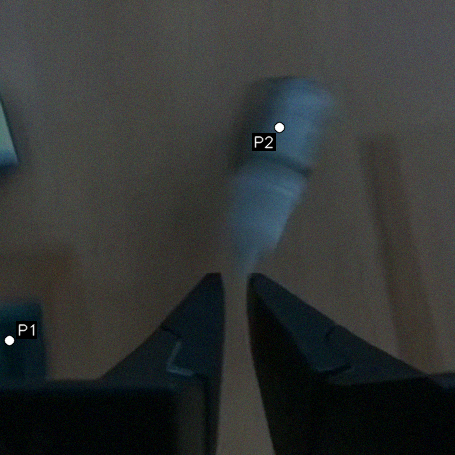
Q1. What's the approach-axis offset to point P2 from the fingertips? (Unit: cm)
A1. Approximately 2.0 cm.

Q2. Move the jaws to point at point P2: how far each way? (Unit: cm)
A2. Move 1.0 cm right and 4.2 cm up to align with point P2.

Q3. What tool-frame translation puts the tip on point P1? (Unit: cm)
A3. Shift 6.2 cm left, 1.0 cm down and 0.6 cm back.

